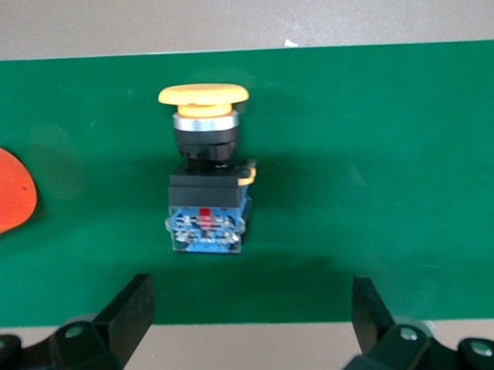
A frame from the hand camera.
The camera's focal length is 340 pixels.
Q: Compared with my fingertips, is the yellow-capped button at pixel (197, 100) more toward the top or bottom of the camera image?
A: top
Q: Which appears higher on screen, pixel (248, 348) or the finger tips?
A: the finger tips
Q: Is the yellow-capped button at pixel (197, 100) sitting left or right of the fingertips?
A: left
